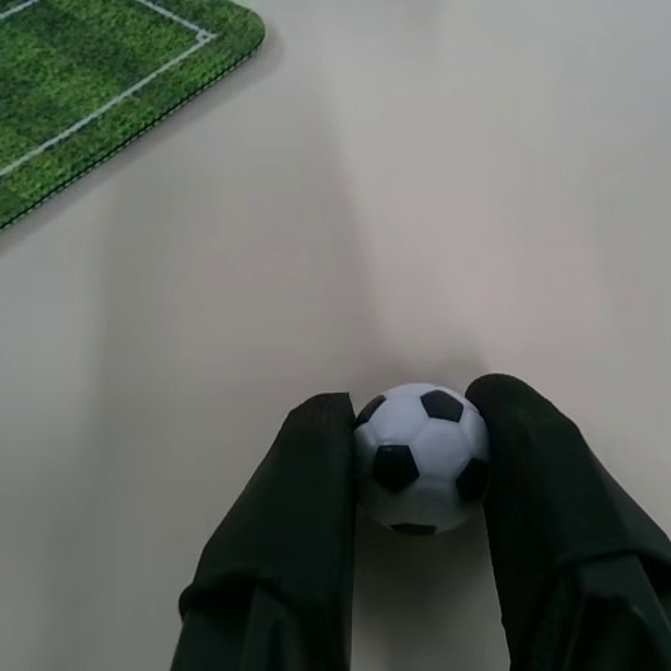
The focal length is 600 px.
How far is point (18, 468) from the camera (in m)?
0.104
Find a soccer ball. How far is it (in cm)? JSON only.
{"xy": [422, 456], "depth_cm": 8.0}
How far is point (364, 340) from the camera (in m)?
0.119
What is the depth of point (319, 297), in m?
0.124
